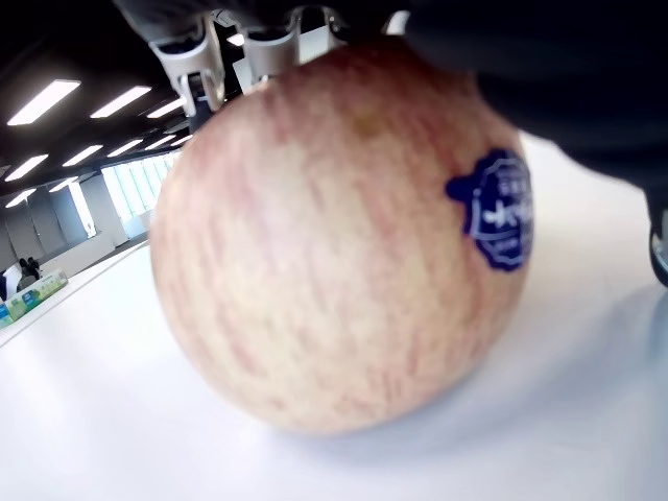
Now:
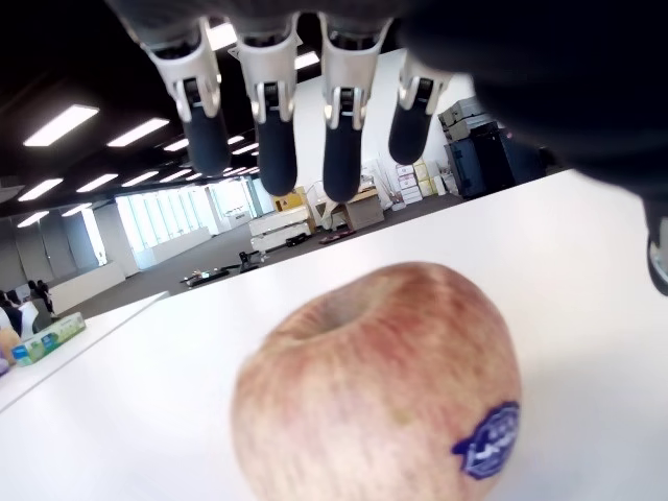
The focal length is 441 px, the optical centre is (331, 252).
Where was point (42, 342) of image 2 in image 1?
[22, 300]
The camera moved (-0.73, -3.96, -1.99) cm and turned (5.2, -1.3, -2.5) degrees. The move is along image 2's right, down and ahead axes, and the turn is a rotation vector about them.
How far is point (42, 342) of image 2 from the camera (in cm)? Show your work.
In image 1: (22, 300)
Lens distortion: too large to triangulate
Depth ≈ 52.4 cm
